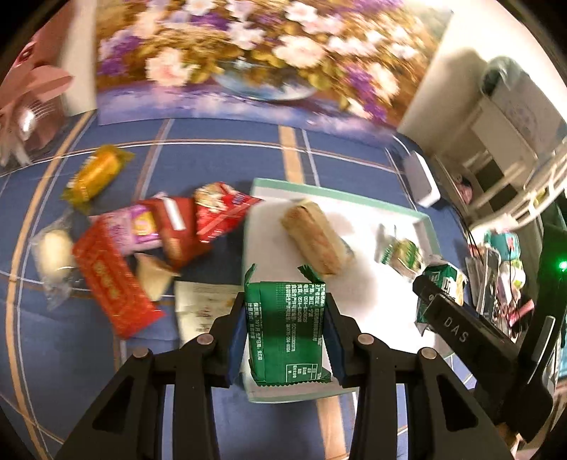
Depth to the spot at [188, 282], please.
19.1 centimetres
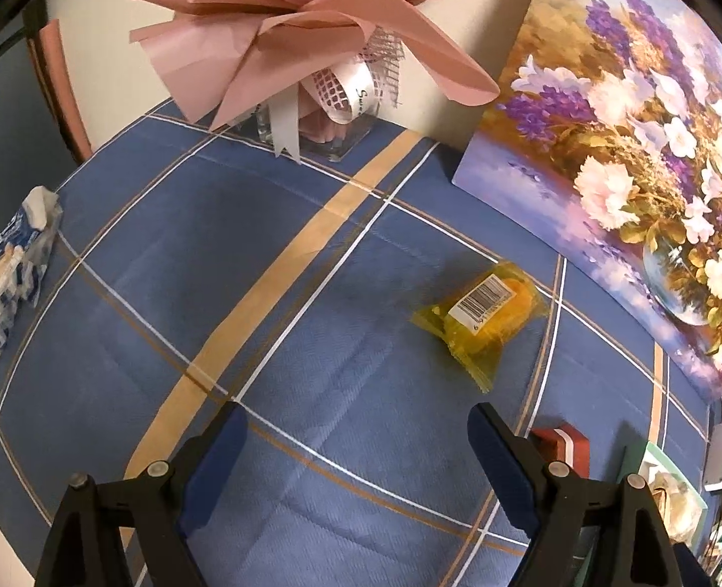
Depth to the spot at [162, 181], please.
27.7 centimetres
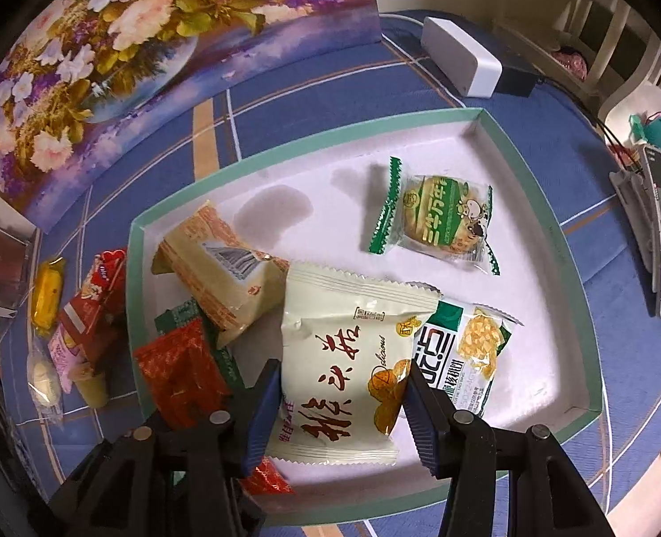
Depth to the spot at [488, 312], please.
12.0 centimetres
